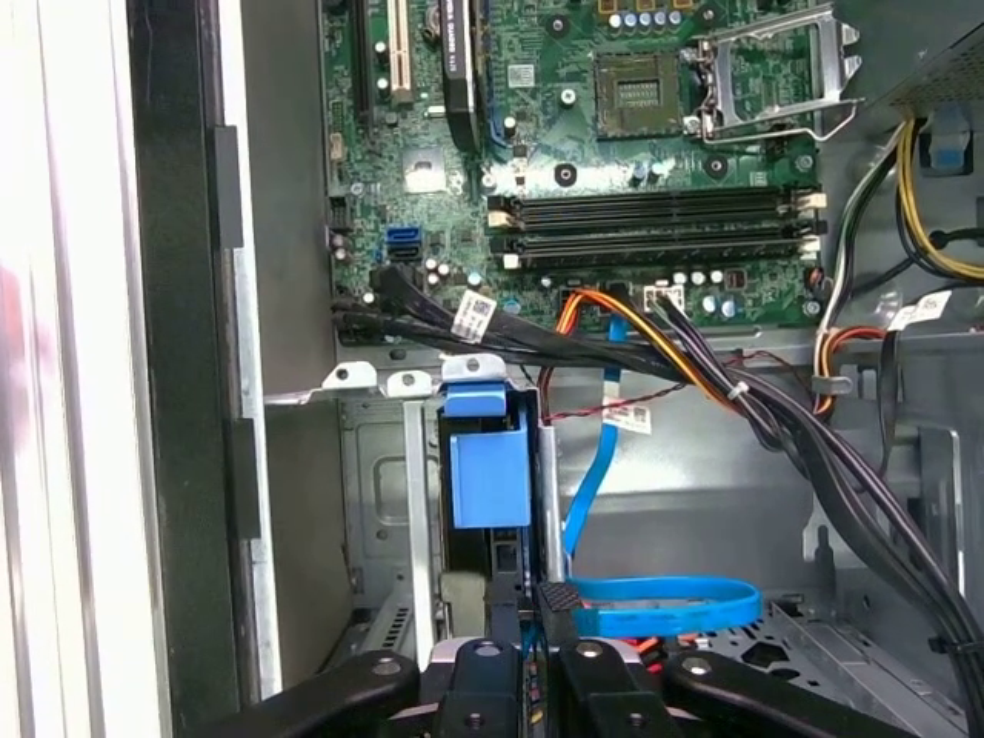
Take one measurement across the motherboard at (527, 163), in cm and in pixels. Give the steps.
Actual span ≈ 24.4 cm
Edge pixels: (328, 163), (815, 163)
Apparent span = 815 - 328 = 487 px
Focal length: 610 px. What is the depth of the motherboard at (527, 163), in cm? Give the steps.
Depth = focal length · actual span / apparent span = 610 · 24.4 / 487 = 30.6 cm
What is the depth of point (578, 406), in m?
0.319
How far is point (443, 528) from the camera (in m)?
0.173
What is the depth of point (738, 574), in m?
0.324
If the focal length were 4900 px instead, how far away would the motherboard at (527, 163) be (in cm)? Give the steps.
Depth = focal length · actual span / apparent span = 4900 · 24.4 / 487 = 245.5 cm
